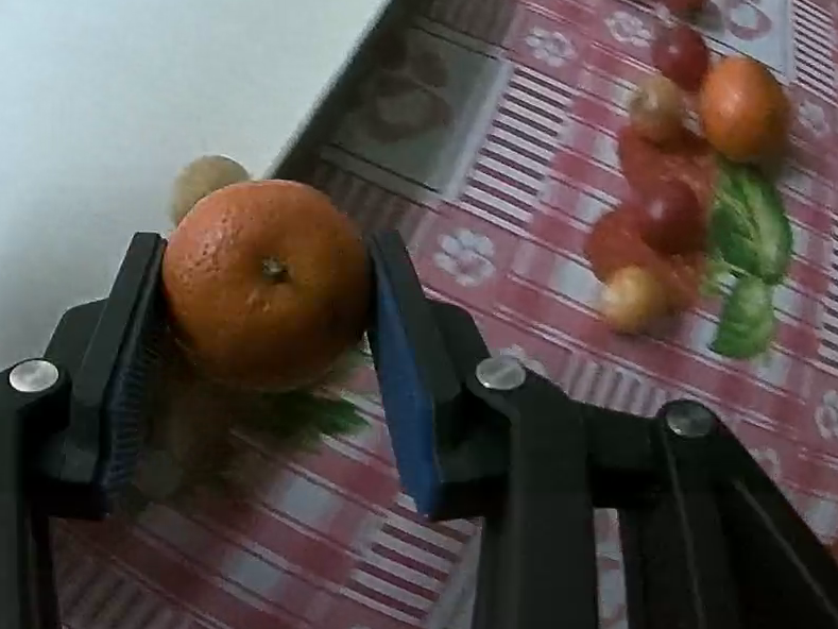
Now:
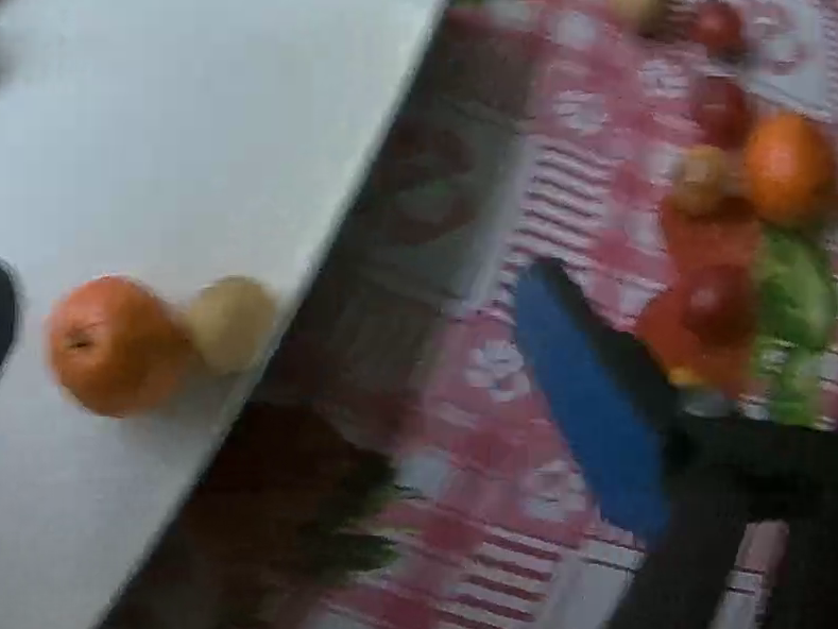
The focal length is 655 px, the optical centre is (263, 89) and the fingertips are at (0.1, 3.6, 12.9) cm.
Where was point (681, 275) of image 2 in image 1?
[637, 194]
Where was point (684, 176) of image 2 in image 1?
[642, 108]
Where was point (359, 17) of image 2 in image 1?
out of view
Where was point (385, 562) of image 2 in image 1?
[350, 429]
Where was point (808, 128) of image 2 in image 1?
[760, 72]
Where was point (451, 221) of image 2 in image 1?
[426, 125]
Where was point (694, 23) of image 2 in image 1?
out of view
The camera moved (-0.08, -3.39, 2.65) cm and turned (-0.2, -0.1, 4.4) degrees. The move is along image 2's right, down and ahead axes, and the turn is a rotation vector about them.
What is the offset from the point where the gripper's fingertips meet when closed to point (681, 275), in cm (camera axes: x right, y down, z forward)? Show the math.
Same point in image 1: (637, 194)
Lens distortion: too large to triangulate
Estimated depth ≈ 17.2 cm
Right of the camera ≈ 13.4 cm
Down from the camera ≈ 6.0 cm
From the fingertips = (right, down, depth) − fingertips = (13.4, 6.0, 17.2) − (0.1, 3.6, 12.9) = (13.3, 2.4, 4.3) cm
Would closing now pinch that exact spot? no
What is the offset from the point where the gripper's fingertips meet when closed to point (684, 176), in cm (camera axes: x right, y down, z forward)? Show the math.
Same point in image 1: (642, 108)
Lens distortion: too large to triangulate
Estimated depth ≈ 17.7 cm
Right of the camera ≈ 13.5 cm
Down from the camera ≈ 2.8 cm
From the fingertips = (right, down, depth) − fingertips = (13.5, 2.8, 17.7) − (0.1, 3.6, 12.9) = (13.4, -0.8, 4.8) cm
Would closing now pinch that exact spot? no
